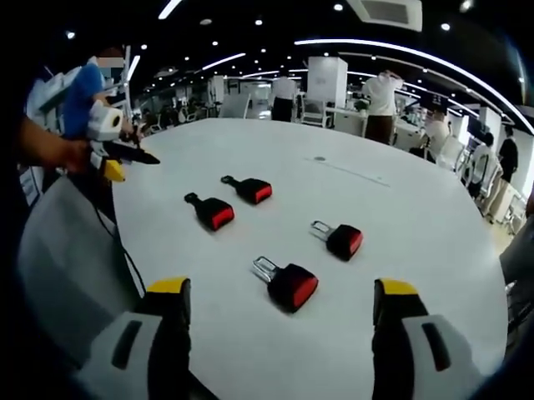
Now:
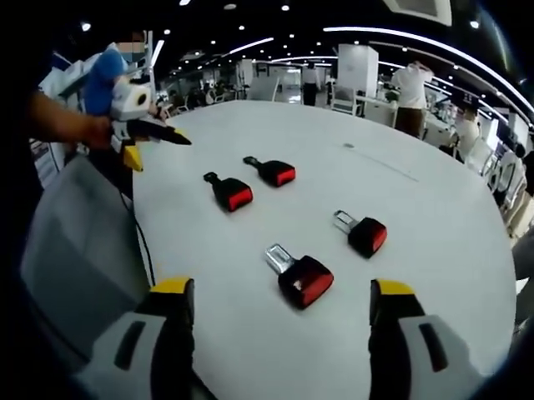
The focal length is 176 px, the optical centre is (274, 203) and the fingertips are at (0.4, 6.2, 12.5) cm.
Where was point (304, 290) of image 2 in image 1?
[293, 294]
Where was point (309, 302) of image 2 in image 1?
[298, 305]
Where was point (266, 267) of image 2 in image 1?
[254, 278]
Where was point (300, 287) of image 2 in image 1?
[289, 292]
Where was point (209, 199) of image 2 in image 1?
[191, 220]
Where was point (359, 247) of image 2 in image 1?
[337, 252]
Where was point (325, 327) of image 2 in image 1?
[314, 328]
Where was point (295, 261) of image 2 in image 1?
[281, 269]
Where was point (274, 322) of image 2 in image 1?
[268, 326]
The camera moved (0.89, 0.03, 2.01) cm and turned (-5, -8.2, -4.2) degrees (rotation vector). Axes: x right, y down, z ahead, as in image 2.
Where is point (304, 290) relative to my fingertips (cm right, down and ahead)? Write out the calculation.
Same point in image 1: (293, 294)
Lens distortion: too large to triangulate
Depth by eye ≈ 16.2 cm
Right of the camera ≈ 3.0 cm
Down from the camera ≈ 8.8 cm
From the fingertips = (right, down, depth) - fingertips = (3.0, 8.8, 16.2) - (0.4, 6.2, 12.5) = (2.6, 2.6, 3.7) cm
Between the fingers? no
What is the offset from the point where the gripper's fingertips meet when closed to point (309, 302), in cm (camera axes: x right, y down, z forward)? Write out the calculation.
Same point in image 1: (298, 305)
Lens distortion: too large to triangulate
Depth by eye ≈ 16.0 cm
Right of the camera ≈ 3.6 cm
Down from the camera ≈ 10.2 cm
From the fingertips = (right, down, depth) - fingertips = (3.6, 10.2, 16.0) - (0.4, 6.2, 12.5) = (3.2, 4.0, 3.5) cm
Between the fingers? no
